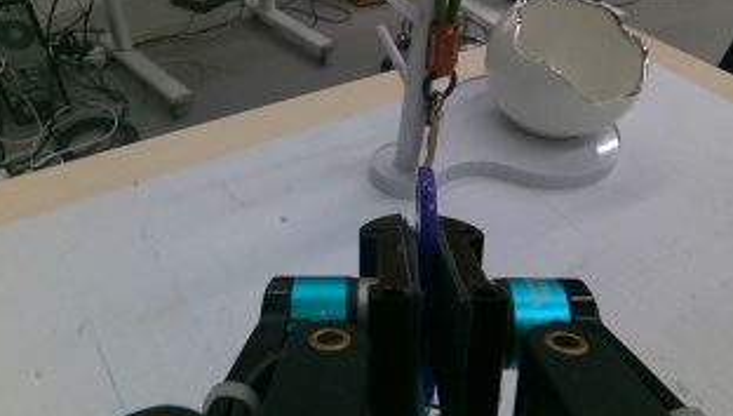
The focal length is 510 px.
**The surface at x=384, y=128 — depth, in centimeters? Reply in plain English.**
The depth of the surface at x=384, y=128 is 47.9cm.

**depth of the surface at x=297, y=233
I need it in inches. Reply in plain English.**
Along the camera's viewing axis, the surface at x=297, y=233 is 14.6in out.

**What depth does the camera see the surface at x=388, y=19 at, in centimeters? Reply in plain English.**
The surface at x=388, y=19 appears at a camera distance of 221.9cm.

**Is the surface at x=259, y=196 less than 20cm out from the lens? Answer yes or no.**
No.

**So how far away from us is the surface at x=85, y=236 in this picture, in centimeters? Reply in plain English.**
From where the picture was taken, the surface at x=85, y=236 is about 35.5cm away.

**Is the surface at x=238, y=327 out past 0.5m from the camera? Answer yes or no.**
No.

